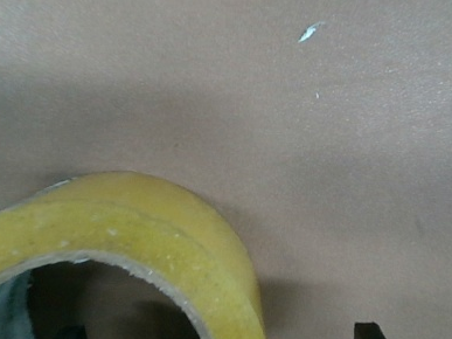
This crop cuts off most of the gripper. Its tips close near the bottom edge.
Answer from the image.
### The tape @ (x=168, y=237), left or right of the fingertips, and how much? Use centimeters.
left by 1.2

